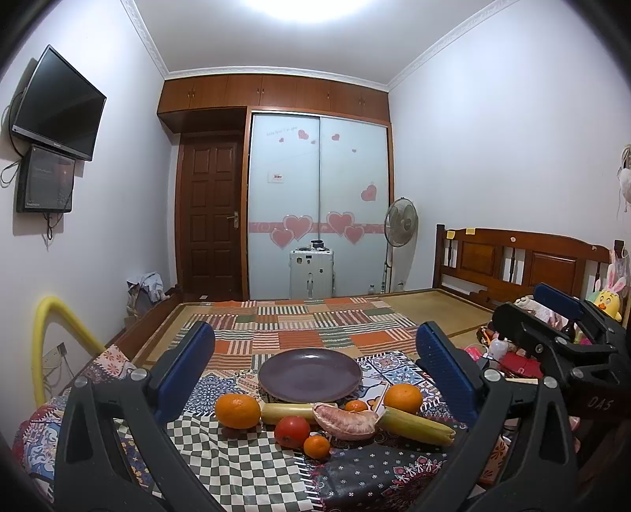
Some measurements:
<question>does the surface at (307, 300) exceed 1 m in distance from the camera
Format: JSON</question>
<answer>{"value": true}</answer>
